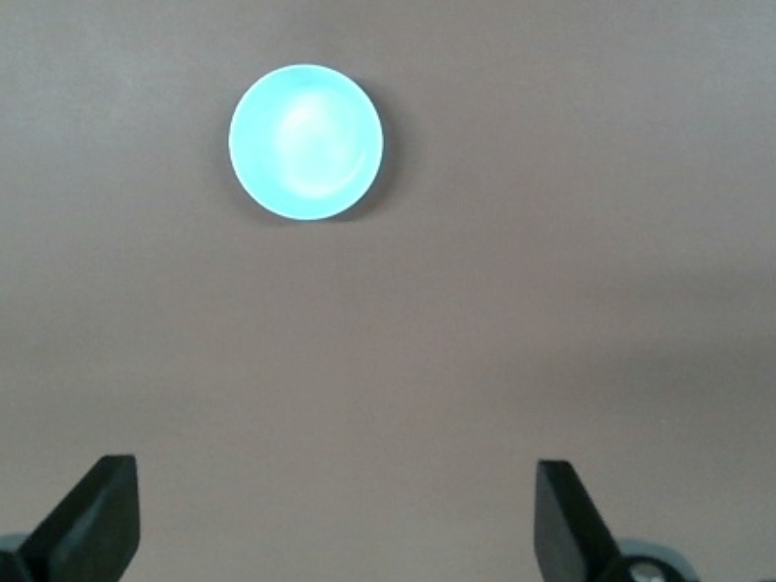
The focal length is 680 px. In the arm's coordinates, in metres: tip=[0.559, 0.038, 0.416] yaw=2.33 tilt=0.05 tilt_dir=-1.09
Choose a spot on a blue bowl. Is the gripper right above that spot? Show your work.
Blue bowl: at (307, 139)
Spot straight below the gripper: (396, 248)
Offset right in the picture ≈ -0.074 m
Offset up in the picture ≈ 0.092 m
Picture right, in the arm's axes = (cos(yaw), sin(yaw)) = (cos(2.33), sin(2.33)) = (-0.688, 0.725)
Picture up, in the arm's axes = (-sin(yaw), cos(yaw)) = (-0.725, -0.688)
Move = offset right × picture right + offset up × picture up = -0.074 × (-0.688, 0.725) + 0.092 × (-0.725, -0.688) = (-0.016, -0.117) m
Goal = tip + move = (0.559, 0.038) + (-0.016, -0.117) = (0.543, -0.079) m
Distance to move = √((-0.016)² + (-0.117)²) = 0.118 m
Lined up (within 0.02 m)? 0.118 ≥ 0.02, so no
